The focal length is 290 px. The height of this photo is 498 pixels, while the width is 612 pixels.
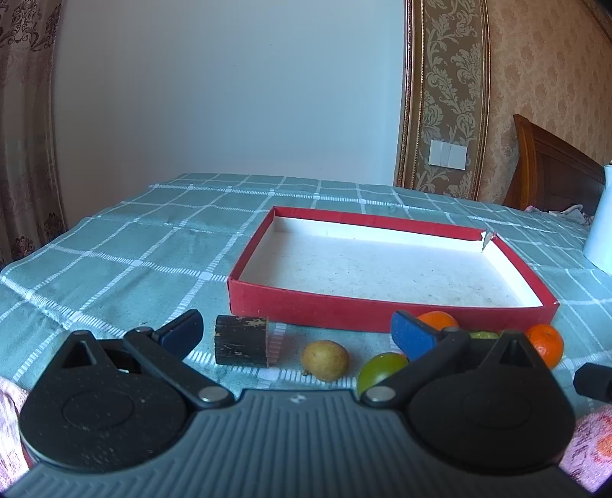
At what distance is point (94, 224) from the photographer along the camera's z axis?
14.86 inches

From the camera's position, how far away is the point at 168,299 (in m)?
0.24

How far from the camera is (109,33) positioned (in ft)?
1.99

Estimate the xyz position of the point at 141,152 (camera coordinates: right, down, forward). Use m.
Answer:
(-0.513, -0.298, 0.805)

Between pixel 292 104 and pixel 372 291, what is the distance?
731 millimetres

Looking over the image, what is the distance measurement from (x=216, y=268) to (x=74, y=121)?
0.92 m

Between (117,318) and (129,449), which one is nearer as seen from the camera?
(129,449)

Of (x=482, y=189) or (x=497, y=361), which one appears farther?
(x=482, y=189)

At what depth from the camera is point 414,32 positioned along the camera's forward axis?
68.4 cm

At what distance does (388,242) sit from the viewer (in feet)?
1.20

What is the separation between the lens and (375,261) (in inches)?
12.50

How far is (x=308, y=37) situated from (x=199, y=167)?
0.55 metres

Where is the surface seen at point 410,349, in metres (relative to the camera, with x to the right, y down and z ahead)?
(0.050, 0.047, 0.112)

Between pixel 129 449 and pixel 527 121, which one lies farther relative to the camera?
pixel 527 121

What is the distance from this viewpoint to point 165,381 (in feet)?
0.21

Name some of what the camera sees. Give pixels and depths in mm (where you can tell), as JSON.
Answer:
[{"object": "shallow red box", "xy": [390, 307]}, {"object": "brown fruit", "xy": [324, 360], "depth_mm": 160}, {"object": "green fruit", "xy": [378, 367], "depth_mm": 147}, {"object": "dark block", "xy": [241, 339], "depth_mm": 164}]

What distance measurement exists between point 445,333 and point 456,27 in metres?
1.14

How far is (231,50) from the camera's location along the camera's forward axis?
72.4 centimetres
